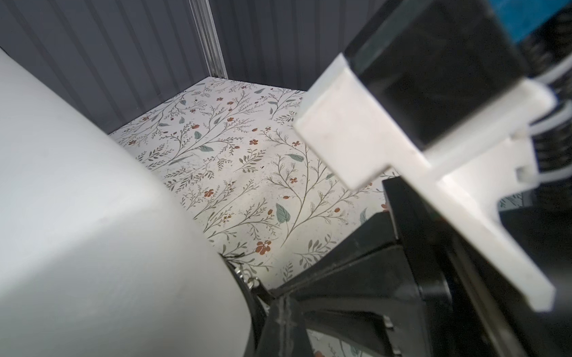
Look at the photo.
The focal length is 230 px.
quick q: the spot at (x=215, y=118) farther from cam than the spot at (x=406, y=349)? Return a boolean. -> true
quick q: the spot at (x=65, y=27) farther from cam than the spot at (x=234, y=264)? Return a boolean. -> true
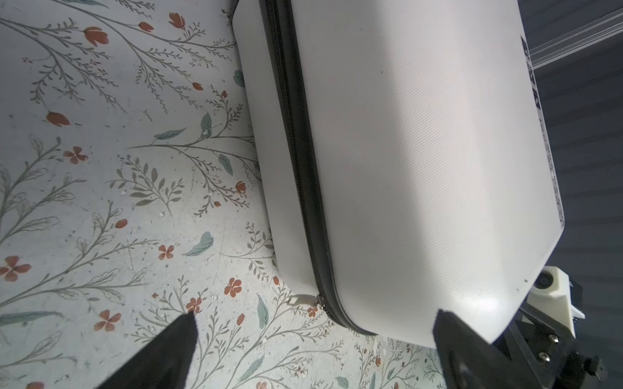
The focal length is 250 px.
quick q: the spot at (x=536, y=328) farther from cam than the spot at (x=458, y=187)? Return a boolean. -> true
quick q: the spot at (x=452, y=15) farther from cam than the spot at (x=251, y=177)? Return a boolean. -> false
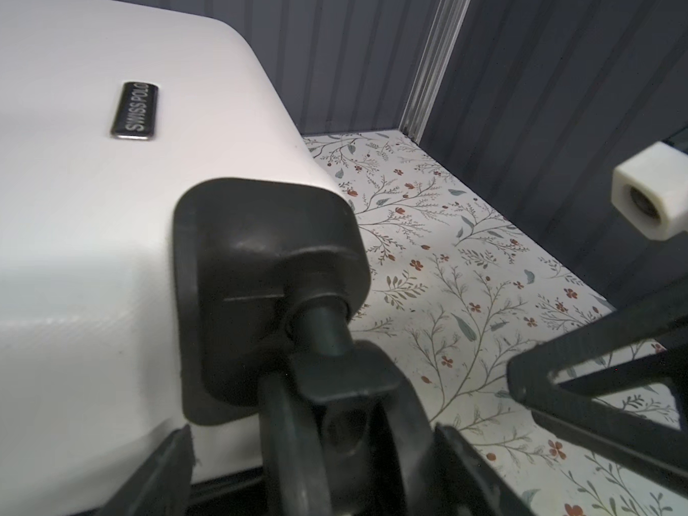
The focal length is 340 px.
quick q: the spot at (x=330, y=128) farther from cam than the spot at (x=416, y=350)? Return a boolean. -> true
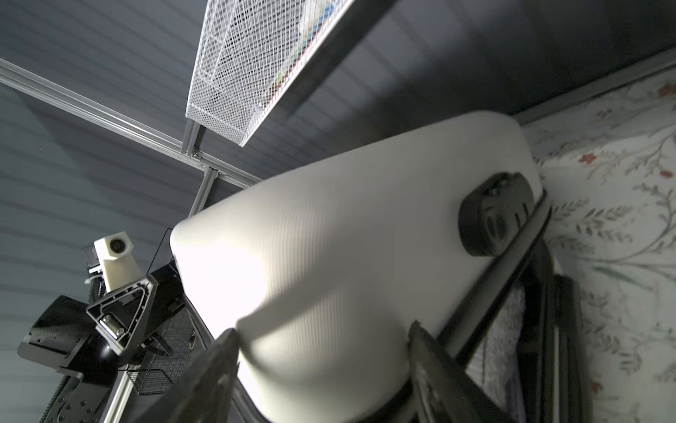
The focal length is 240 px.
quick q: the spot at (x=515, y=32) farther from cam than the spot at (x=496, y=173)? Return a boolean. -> true
